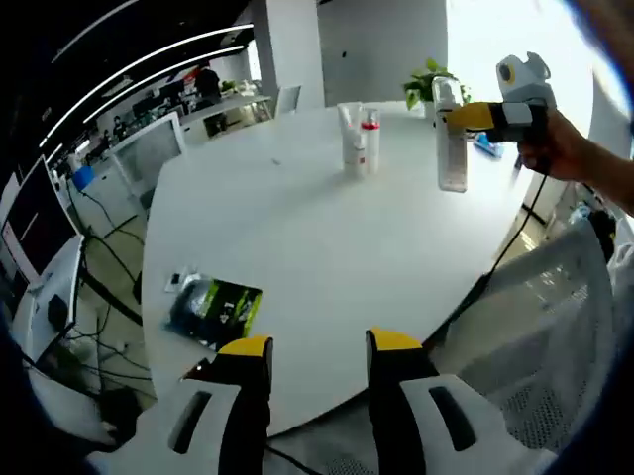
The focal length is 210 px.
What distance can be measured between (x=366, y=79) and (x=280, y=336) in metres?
3.352

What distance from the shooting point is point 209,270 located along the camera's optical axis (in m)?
0.333

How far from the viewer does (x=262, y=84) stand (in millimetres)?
2434

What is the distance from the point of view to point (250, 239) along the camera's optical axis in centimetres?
37.8

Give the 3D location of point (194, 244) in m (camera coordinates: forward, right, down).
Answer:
(0.381, -0.262, 0.016)

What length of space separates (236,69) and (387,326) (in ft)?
20.788

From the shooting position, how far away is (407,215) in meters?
0.393

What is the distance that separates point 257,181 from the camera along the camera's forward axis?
525 millimetres

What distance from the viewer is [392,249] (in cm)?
33.6

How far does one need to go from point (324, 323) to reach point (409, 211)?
0.279 meters

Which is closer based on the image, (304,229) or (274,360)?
(274,360)

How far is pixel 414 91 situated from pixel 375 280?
109.4cm

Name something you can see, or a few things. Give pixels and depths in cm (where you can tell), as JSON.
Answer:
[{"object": "green packet", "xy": [214, 303], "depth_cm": 28.5}, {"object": "potted plant", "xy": [426, 85], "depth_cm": 74.7}, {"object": "round white table", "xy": [297, 228], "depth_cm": 38.9}, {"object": "red-capped bottle", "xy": [369, 142], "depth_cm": 44.7}, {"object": "white mesh chair", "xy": [555, 327]}, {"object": "white tube", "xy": [349, 141], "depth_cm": 43.9}]

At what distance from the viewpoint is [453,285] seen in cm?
27.6

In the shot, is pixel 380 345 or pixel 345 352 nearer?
pixel 380 345

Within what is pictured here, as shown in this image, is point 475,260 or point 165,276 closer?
point 475,260

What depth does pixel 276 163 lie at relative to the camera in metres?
0.591

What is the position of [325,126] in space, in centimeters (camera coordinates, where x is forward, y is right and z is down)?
(82.7, 2.0, -48.4)
